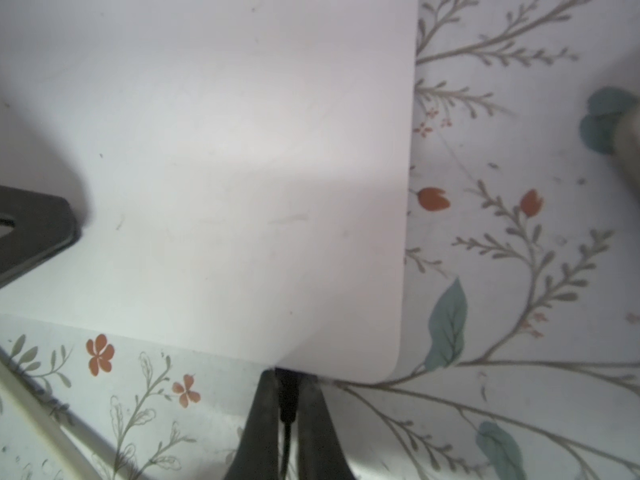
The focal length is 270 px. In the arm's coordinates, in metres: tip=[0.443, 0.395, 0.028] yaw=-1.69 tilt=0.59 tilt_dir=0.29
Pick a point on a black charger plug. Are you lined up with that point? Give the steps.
Black charger plug: pixel (287, 397)
Spot straight below the gripper: (290, 388)
Offset right in the image ≈ -0.001 m
Offset up in the image ≈ -0.003 m
Image right, in the arm's axes = (cos(yaw), sin(yaw)) = (cos(-1.69), sin(-1.69)) = (-0.119, -0.993)
Image up, in the arm's axes = (-sin(yaw), cos(yaw)) = (0.993, -0.119)
Move = offset right * image right + offset up * image up = -0.001 * (-0.119, -0.993) + (-0.003) * (0.993, -0.119) = (-0.003, 0.001) m
New position = tip + move = (0.443, 0.395) + (-0.003, 0.001) = (0.440, 0.396) m
Length of the move = sqrt((-0.003)^2 + 0.001^2) = 0.003 m
Lined up (within 0.02 m)? 0.003 < 0.02, so yes
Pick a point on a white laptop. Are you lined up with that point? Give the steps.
White laptop: pixel (199, 167)
Spot straight below the gripper: (290, 388)
Offset right in the image ≈ -0.027 m
Offset up in the image ≈ 0.071 m
Image right, in the arm's axes = (cos(yaw), sin(yaw)) = (cos(-1.69), sin(-1.69)) = (-0.119, -0.993)
Image up, in the arm's axes = (-sin(yaw), cos(yaw)) = (0.993, -0.119)
Move = offset right * image right + offset up * image up = -0.027 * (-0.119, -0.993) + 0.071 * (0.993, -0.119) = (0.074, 0.018) m
New position = tip + move = (0.443, 0.395) + (0.074, 0.018) = (0.517, 0.413) m
Length of the move = sqrt(0.074^2 + 0.018^2) = 0.076 m
Lined up (within 0.02 m)? 0.076 >= 0.02, so no
